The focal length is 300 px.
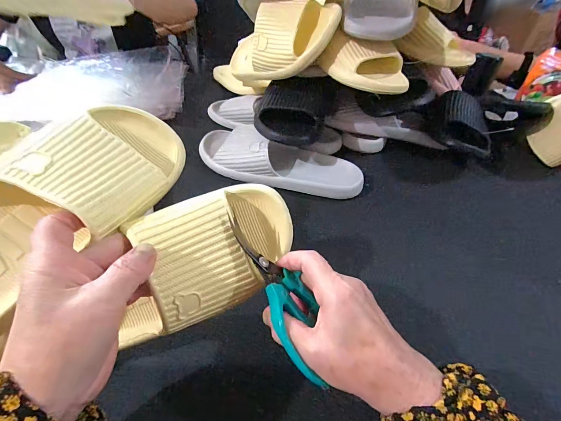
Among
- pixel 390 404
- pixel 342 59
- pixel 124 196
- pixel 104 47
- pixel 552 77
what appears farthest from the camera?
pixel 104 47

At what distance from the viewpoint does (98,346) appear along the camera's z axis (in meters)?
0.17

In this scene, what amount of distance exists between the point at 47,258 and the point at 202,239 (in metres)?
0.10

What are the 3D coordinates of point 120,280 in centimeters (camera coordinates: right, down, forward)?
(-9.8, 4.3, 18.4)

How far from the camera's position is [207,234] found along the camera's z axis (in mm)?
245

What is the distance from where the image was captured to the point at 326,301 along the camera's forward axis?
0.729ft

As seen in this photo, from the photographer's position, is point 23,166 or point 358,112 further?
point 358,112

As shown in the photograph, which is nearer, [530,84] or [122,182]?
[122,182]

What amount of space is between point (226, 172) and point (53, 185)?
28.7 centimetres

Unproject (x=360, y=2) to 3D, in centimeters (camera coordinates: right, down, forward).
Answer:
(11.0, -28.6, 41.5)

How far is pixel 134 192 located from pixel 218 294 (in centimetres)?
10.8

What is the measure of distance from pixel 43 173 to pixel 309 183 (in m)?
0.34

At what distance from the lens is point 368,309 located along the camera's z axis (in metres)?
0.22

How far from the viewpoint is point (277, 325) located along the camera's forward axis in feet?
0.73

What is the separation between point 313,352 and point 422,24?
0.53 metres

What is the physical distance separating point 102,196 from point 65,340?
0.333ft

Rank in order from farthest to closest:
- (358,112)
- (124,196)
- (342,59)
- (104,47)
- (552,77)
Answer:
(104,47) > (552,77) > (358,112) > (342,59) > (124,196)

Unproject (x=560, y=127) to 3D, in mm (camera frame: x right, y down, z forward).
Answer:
(504, -149, 542)

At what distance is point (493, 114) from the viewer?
827 mm

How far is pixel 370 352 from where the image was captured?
204mm

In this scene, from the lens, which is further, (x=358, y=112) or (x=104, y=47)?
(x=104, y=47)

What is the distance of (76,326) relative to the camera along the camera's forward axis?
0.16 m

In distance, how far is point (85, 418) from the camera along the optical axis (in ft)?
0.73
